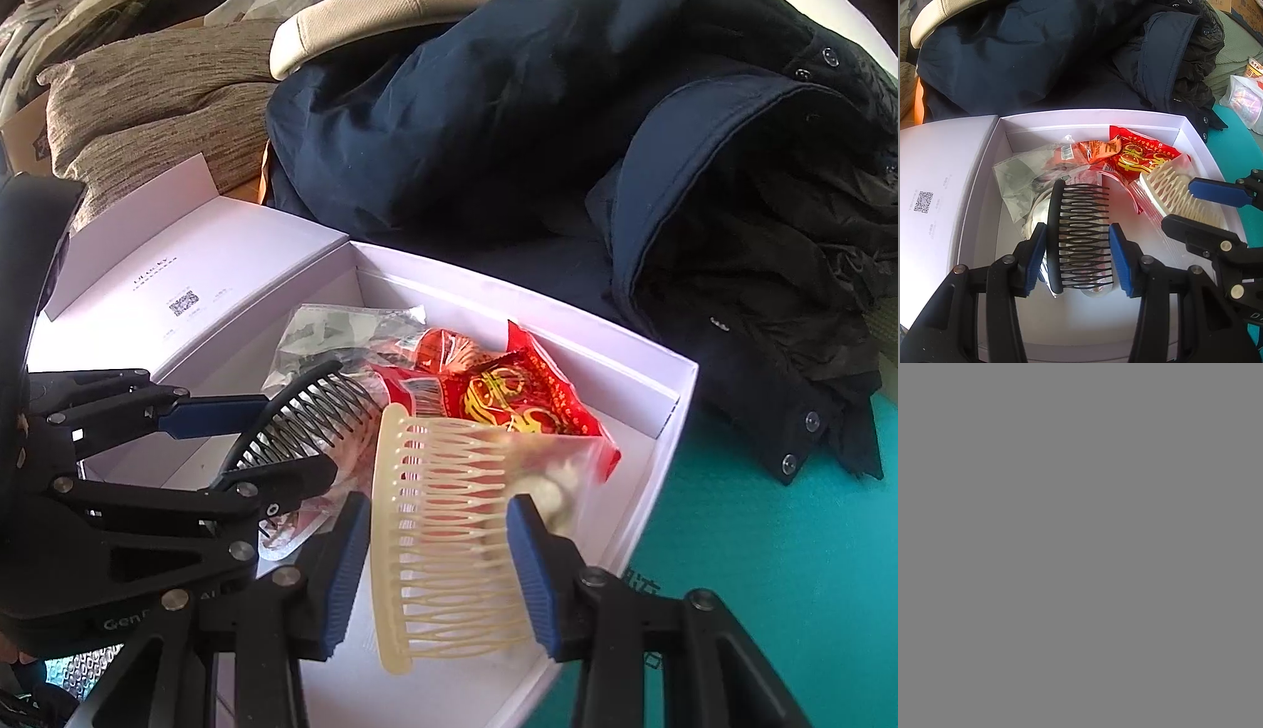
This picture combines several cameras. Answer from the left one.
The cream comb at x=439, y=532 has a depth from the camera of 12 cm.
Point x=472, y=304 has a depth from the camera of 21 cm.
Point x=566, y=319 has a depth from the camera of 18 cm.
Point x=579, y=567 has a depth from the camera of 8 cm.
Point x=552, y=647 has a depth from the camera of 6 cm.
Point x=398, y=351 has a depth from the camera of 21 cm.
